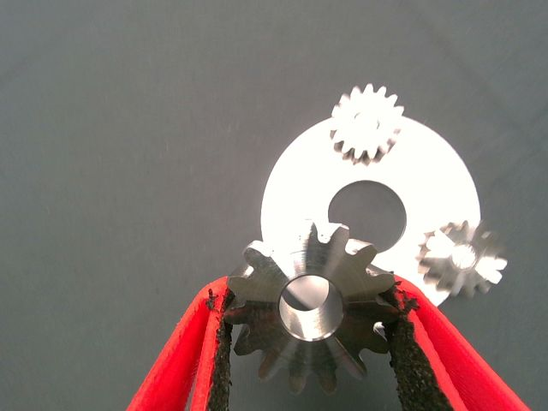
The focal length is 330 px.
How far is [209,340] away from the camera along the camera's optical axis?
0.069 metres

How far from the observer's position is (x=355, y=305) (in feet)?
0.255

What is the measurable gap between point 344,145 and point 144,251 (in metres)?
0.154

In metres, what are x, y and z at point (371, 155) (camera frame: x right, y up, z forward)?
(0.053, 0.026, 0.188)

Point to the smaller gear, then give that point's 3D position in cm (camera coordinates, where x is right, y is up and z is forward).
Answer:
(312, 318), at (0.9, -3.2, 8.8)

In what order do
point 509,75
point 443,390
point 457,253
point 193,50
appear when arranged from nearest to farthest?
1. point 443,390
2. point 457,253
3. point 509,75
4. point 193,50

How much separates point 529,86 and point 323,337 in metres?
0.230

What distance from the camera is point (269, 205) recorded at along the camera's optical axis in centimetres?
21.5

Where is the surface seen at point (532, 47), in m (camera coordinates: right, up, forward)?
(0.166, 0.101, 0.214)

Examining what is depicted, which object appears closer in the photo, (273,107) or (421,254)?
(421,254)

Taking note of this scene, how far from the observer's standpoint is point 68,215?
238 millimetres

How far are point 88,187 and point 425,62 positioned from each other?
10.01 inches

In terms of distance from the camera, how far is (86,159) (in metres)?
0.242

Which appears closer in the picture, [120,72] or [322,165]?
[322,165]

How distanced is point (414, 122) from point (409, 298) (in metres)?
0.160

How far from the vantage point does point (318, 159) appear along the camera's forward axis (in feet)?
0.705

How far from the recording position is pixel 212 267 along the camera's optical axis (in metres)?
0.222

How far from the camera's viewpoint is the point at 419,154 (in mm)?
207

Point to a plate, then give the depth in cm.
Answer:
(295, 184), 21.5 cm
